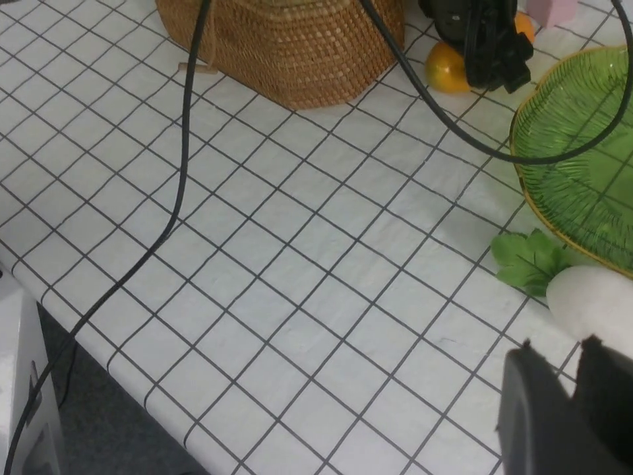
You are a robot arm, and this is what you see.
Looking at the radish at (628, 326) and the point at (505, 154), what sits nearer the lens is the radish at (628, 326).
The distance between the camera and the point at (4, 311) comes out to 55.8 centimetres.
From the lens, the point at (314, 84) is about 57.3 centimetres away.
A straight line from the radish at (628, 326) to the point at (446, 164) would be 21.4 centimetres long.
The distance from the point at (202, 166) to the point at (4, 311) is 22.7 centimetres.
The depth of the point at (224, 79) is 64.5 centimetres.
